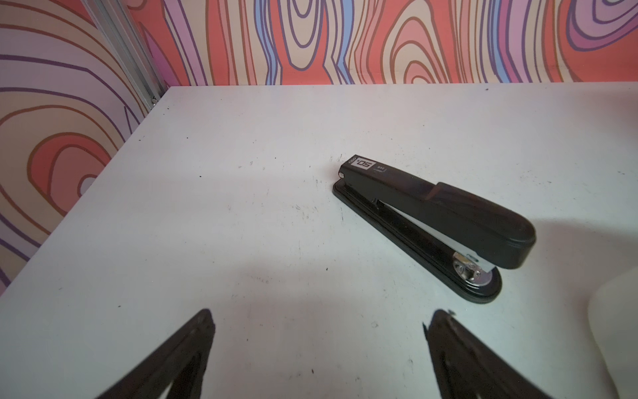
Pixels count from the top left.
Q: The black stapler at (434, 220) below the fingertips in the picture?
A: No.
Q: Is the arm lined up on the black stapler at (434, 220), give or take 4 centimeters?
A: No
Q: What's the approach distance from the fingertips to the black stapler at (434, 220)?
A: 7.3 centimeters ahead.
